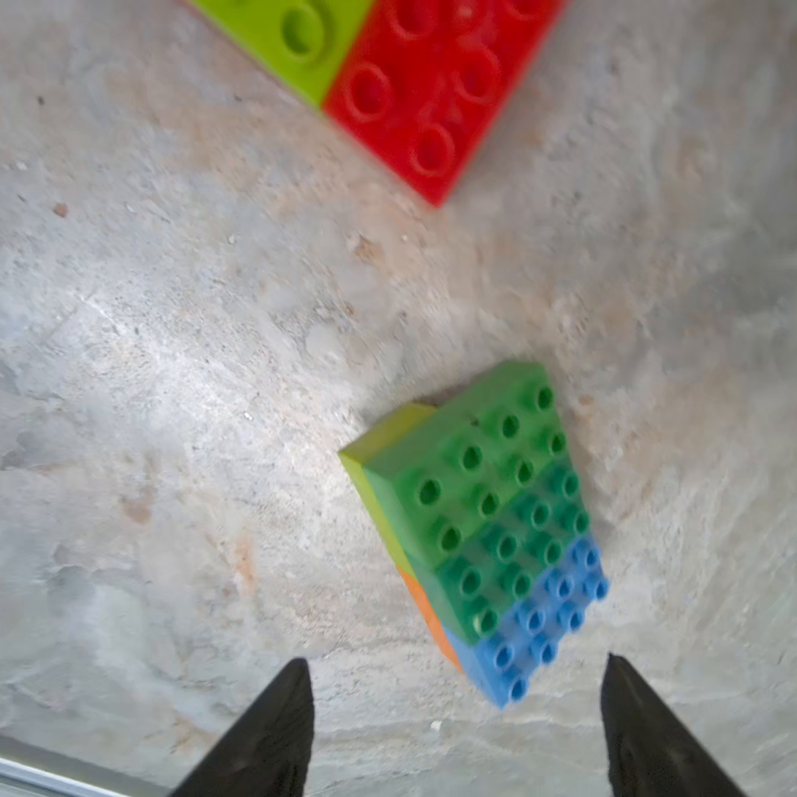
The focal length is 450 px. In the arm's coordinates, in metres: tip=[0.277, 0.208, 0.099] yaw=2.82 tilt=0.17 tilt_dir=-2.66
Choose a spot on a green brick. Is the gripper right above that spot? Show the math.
Green brick: pixel (299, 34)
Where the gripper would land: (436, 546)
Offset right in the image: about -0.028 m
Offset up in the image: about 0.119 m
Image right, in the arm's axes = (cos(yaw), sin(yaw)) = (cos(2.82), sin(2.82)) = (-0.949, 0.316)
Image up, in the arm's axes = (-sin(yaw), cos(yaw)) = (-0.316, -0.949)
Move = offset right * image right + offset up * image up = -0.028 * (-0.949, 0.316) + 0.119 * (-0.316, -0.949) = (-0.011, -0.122) m
Goal = tip + move = (0.277, 0.208) + (-0.011, -0.122) = (0.266, 0.086) m
Distance to move = sqrt((-0.011)^2 + (-0.122)^2) = 0.122 m
Lined up (within 0.02 m)? 0.122 >= 0.02, so no
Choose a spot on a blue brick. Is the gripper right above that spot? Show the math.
Blue brick: pixel (503, 659)
Where the gripper would land: (436, 546)
Offset right in the image: about 0.024 m
Offset up in the image: about -0.048 m
Image right, in the arm's axes = (cos(yaw), sin(yaw)) = (cos(2.82), sin(2.82)) = (-0.949, 0.316)
Image up, in the arm's axes = (-sin(yaw), cos(yaw)) = (-0.316, -0.949)
Move = offset right * image right + offset up * image up = 0.024 * (-0.949, 0.316) + (-0.048) * (-0.316, -0.949) = (-0.008, 0.053) m
Goal = tip + move = (0.277, 0.208) + (-0.008, 0.053) = (0.269, 0.261) m
Distance to move = sqrt((-0.008)^2 + 0.053^2) = 0.054 m
Lined up (within 0.02 m)? 0.054 >= 0.02, so no
